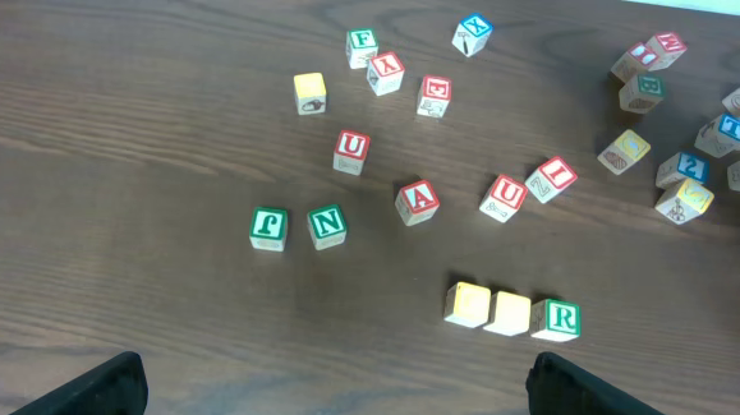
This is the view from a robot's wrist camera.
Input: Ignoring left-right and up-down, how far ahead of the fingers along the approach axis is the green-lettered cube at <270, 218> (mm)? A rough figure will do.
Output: around 272 mm
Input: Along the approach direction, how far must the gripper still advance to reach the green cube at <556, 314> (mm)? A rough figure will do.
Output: around 219 mm
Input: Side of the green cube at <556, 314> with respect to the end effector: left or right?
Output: right
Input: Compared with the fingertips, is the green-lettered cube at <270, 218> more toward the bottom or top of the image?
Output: top
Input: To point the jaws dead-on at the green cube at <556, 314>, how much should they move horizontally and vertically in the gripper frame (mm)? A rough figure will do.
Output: right: 193 mm and down: 151 mm
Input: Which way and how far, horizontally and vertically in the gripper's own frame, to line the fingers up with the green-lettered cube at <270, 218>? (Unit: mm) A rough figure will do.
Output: left: 57 mm and down: 85 mm
